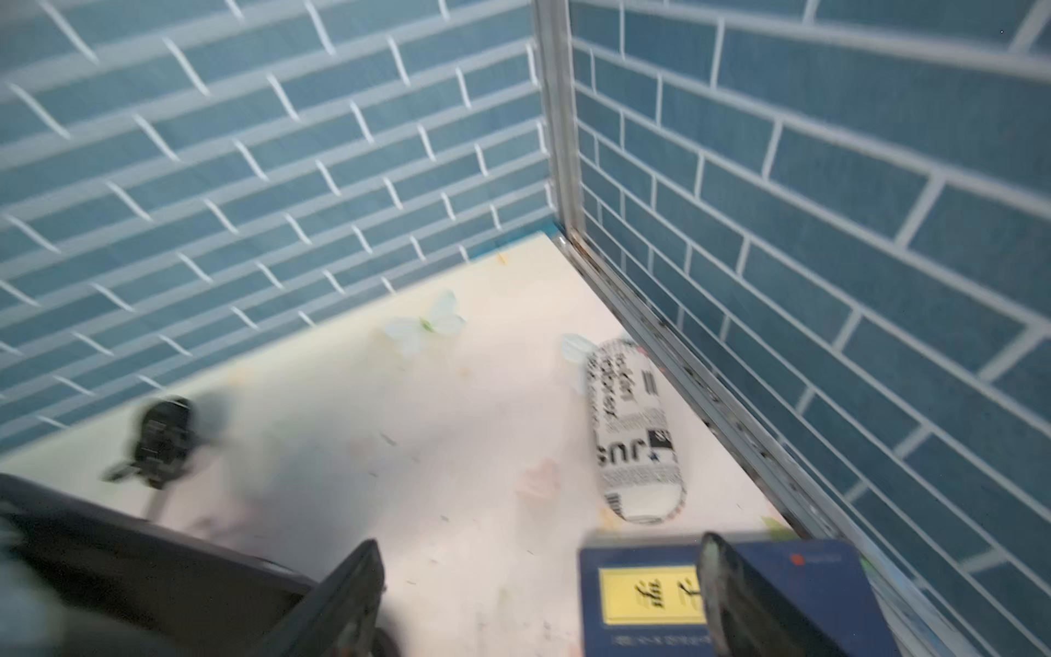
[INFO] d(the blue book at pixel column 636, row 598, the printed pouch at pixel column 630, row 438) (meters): 0.106
